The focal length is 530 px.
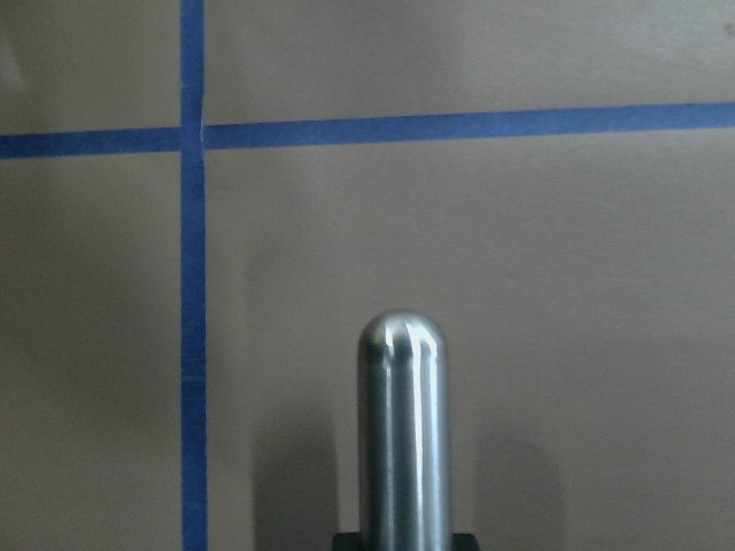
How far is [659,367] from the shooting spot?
0.629ft

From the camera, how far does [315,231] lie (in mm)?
204

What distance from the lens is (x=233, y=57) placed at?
0.21 meters

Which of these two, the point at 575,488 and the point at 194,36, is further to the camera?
the point at 194,36

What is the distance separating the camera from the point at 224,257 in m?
0.21

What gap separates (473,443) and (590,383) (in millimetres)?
47

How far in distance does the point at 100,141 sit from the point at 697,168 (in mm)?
229

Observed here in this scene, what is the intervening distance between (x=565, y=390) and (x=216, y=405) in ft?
0.42

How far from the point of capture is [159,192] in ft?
0.69

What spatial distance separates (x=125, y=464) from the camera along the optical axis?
20.2cm

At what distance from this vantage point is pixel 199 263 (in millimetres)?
206

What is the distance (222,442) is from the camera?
0.20 meters

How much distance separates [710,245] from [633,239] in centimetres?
2.7

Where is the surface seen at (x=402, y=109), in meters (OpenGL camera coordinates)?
(0.013, 0.065, -0.205)

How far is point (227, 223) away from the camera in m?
0.21

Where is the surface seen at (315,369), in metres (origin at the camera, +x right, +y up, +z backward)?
(-0.020, -0.034, -0.200)

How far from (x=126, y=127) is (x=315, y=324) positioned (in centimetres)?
10.9

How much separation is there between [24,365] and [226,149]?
0.379 feet

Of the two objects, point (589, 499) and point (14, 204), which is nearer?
point (589, 499)

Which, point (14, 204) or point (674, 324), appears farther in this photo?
point (14, 204)

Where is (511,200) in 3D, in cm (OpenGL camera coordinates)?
(5.4, 2.9, -20.0)
